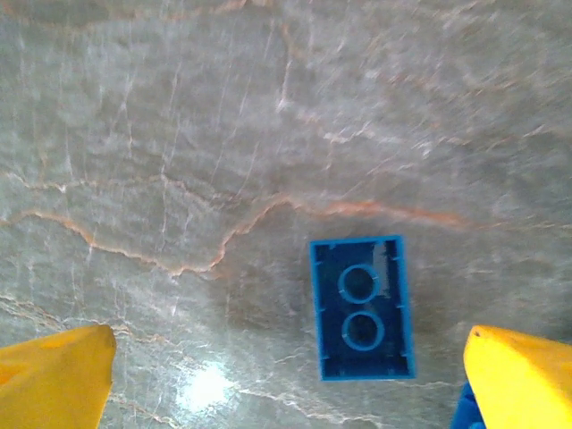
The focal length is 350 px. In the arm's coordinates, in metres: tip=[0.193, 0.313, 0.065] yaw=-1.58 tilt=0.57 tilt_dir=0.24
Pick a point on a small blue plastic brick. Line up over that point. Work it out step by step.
Small blue plastic brick: pixel (358, 273)
Spot straight below the gripper: (309, 309)
Offset right in the image ≈ 0.019 m
Offset up in the image ≈ 0.016 m
Image right, in the arm's axes = (cos(yaw), sin(yaw)) = (cos(-1.58), sin(-1.58)) = (-0.009, -1.000)
Image up, in the arm's axes = (-sin(yaw), cos(yaw)) = (1.000, -0.009)
Move = offset right * image right + offset up * image up = 0.019 * (-0.009, -1.000) + 0.016 * (1.000, -0.009) = (0.016, -0.019) m
Target = tip + move = (0.193, 0.313) + (0.016, -0.019) = (0.209, 0.294) m
Distance to move = sqrt(0.016^2 + (-0.019)^2) = 0.025 m
Lined up before moving (within 0.02 m)? 0.025 >= 0.02, so no
